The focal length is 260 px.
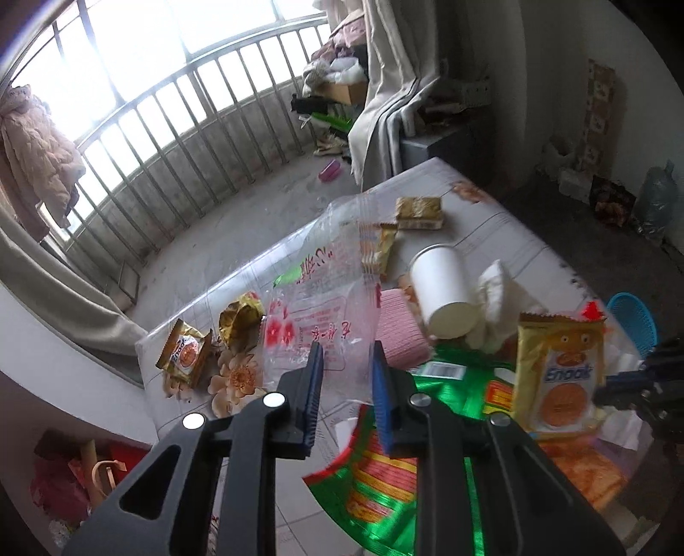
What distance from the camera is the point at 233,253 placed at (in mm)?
1313

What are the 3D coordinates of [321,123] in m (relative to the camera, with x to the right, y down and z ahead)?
(-0.098, -0.812, 1.120)

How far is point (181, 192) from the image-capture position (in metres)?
1.539

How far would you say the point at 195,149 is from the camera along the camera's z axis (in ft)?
4.642

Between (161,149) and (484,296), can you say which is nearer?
(484,296)

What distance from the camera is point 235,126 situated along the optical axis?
1.474 m

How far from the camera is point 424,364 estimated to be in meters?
0.246

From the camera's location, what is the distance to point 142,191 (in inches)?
53.29

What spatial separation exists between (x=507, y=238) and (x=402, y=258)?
16.7 centimetres

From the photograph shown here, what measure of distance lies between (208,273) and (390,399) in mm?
1404

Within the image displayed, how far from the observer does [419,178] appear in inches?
18.34

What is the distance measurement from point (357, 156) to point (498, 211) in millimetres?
698

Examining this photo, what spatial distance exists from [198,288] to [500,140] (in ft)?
5.632

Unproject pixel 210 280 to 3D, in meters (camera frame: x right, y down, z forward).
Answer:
(-0.671, -0.035, 1.234)

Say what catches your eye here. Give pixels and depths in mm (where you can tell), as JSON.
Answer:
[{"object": "balcony railing", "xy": [205, 141], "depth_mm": 1419}, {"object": "clear plastic bag", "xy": [325, 300]}]

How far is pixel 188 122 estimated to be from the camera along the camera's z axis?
4.161 ft

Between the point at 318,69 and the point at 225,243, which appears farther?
the point at 225,243

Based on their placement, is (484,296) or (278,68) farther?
(278,68)
